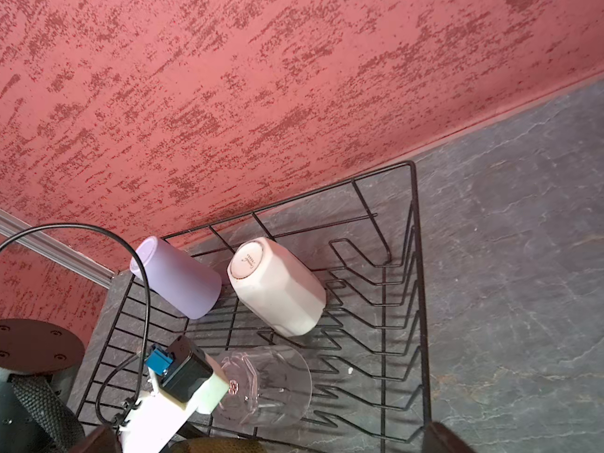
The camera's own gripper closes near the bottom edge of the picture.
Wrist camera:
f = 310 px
Prompt: How much do the fingers need to go left or right to get in line with the lavender cup at pixel (177, 277)?
Response: left 126 millimeters

Prompt: How far does the hand need to go straight ahead to be even with the white faceted cup at pixel (277, 286)?
Response: around 229 millimeters

Prompt: Forward gap along the gripper's pointing direction between gripper tips and the lavender cup at pixel (177, 277)?
Response: around 356 millimeters

Prompt: Where does the white faceted cup at pixel (277, 286) sit laterally compared with the fingertips?
Response: right 18 millimeters

